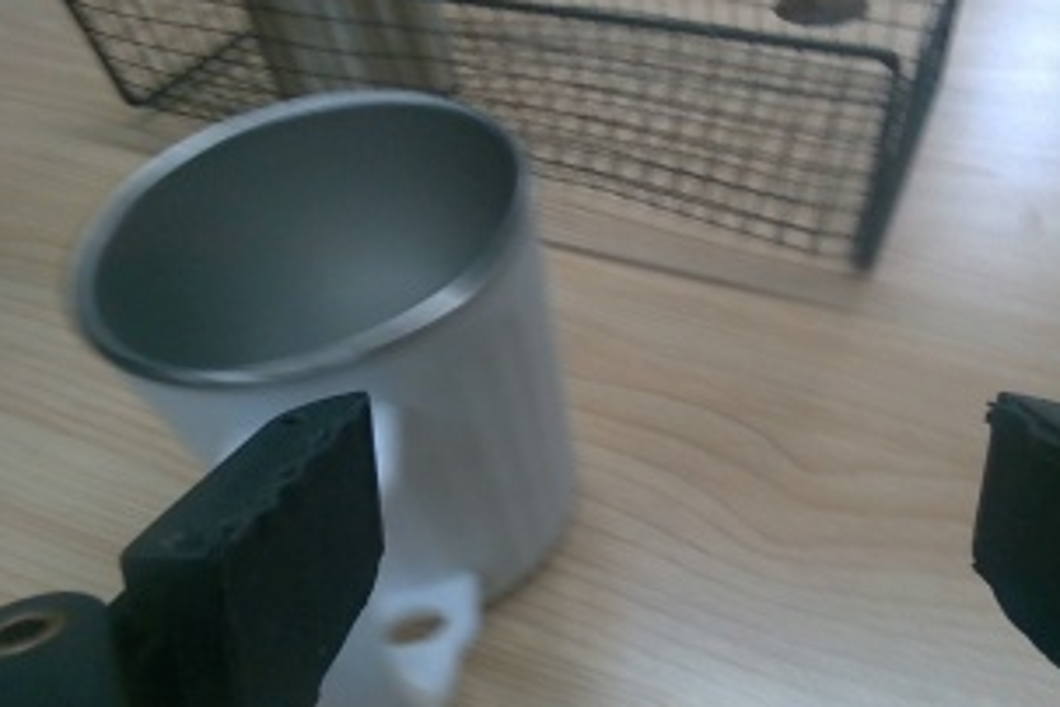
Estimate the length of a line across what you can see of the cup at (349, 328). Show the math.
Real size ≈ 12.4 cm
Edges: (230, 121), (502, 591)
Size in the image = √((502 - 230)² + (591 - 121)²) = 543 px
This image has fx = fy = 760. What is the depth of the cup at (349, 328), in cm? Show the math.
Depth = focal length · real size / size in the image = 760 · 12.4 / 543 = 17.4 cm
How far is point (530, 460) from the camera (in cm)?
16.6
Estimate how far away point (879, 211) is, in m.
0.252
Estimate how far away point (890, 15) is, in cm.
39.0
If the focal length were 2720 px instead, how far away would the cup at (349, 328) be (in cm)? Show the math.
Depth = focal length · real size / size in the image = 2720 · 12.4 / 543 = 62.1 cm
